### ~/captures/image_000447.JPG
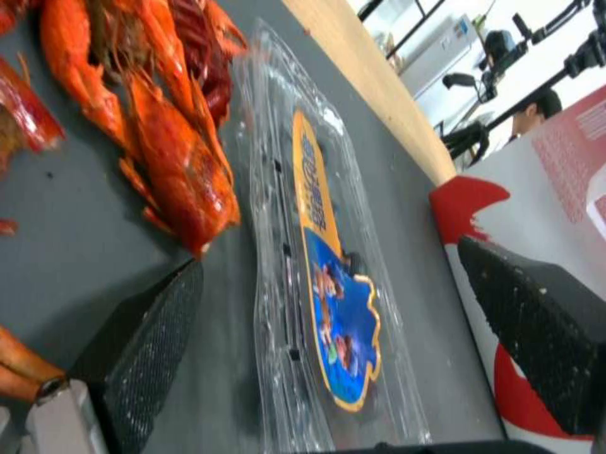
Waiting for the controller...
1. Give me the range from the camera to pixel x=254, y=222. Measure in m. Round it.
0.17 metres
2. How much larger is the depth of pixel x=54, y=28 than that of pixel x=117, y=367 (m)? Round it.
0.03 metres
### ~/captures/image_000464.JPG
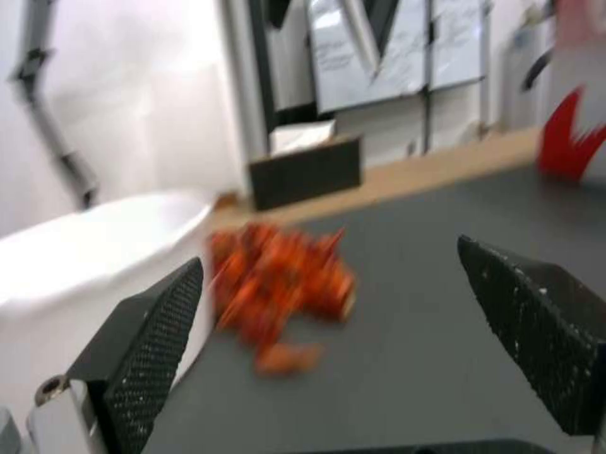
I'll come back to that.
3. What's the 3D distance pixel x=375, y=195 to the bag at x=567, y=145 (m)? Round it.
0.28 metres
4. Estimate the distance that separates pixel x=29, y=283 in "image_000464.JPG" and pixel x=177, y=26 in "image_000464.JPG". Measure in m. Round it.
0.48 metres
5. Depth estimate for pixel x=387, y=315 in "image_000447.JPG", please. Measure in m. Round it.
0.24 metres
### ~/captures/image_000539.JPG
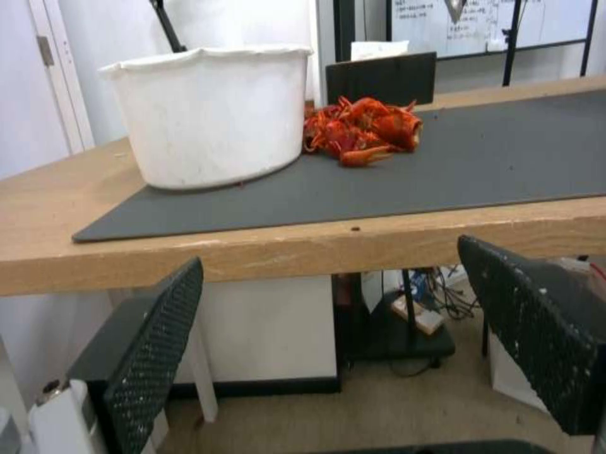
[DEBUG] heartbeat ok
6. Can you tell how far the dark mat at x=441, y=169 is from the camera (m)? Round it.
0.27 metres
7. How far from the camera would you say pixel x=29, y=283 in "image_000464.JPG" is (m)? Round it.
0.30 metres
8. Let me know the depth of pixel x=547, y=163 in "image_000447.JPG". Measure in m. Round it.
0.37 metres
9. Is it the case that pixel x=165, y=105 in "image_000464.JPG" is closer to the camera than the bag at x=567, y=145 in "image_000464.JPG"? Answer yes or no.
no
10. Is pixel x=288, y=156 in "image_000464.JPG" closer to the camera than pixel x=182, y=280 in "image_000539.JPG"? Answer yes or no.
no
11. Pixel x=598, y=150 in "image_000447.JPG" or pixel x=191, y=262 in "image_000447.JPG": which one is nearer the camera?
pixel x=191, y=262 in "image_000447.JPG"
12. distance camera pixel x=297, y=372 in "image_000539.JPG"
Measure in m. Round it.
1.09 metres
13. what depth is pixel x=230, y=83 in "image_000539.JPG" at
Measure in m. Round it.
0.26 metres
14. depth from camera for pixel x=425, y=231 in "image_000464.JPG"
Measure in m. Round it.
0.41 metres
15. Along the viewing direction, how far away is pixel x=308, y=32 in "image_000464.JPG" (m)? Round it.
2.28 metres
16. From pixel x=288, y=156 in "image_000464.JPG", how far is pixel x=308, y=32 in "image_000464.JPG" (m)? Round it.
1.98 metres
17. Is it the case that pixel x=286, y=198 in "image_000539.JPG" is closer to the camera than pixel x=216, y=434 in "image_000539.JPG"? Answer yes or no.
yes
